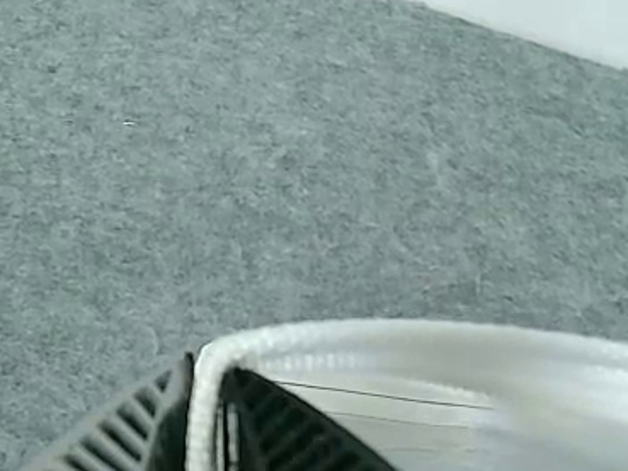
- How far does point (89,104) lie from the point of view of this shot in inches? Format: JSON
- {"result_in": 14.3}
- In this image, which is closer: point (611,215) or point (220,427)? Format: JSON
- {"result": "point (220,427)"}
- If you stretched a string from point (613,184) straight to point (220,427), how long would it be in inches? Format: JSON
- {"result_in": 12.8}
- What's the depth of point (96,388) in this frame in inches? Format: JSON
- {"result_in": 11.5}
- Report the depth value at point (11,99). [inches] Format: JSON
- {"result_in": 14.0}
